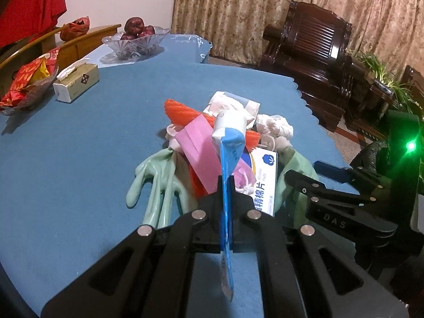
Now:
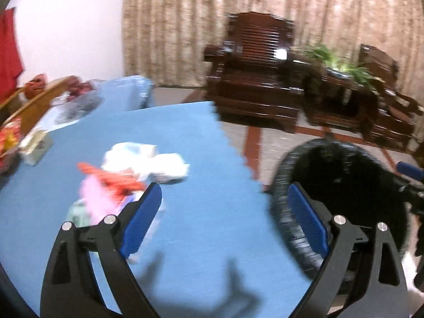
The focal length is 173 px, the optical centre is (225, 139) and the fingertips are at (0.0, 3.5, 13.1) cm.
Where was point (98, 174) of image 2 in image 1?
[205, 118]
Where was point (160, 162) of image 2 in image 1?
[274, 122]
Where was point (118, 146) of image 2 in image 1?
[222, 94]
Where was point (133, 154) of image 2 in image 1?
[242, 106]
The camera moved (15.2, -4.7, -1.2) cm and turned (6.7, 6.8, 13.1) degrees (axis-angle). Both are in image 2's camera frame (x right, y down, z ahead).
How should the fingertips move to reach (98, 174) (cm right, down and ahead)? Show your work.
Same point in image 1: (205, 118)
Lens distortion: too large to triangulate
Depth by eye ≈ 21.5 cm
Right of the camera ≈ -20.1 cm
Down from the camera ≈ 5.5 cm
Offset = (right, down, depth) − fingertips = (-20.1, 5.5, 21.5) − (0.0, 3.5, 13.1) = (-20.1, 2.0, 8.4) cm
Between the fingers? no
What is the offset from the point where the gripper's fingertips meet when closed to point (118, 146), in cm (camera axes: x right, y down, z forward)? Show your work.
Same point in image 1: (222, 94)
Lens distortion: too large to triangulate
Depth by eye ≈ 29.0 cm
Right of the camera ≈ -20.9 cm
Down from the camera ≈ 1.4 cm
Offset = (right, down, depth) − fingertips = (-20.9, 1.4, 29.0) − (0.0, 3.5, 13.1) = (-20.9, -2.1, 15.9) cm
Between the fingers? no
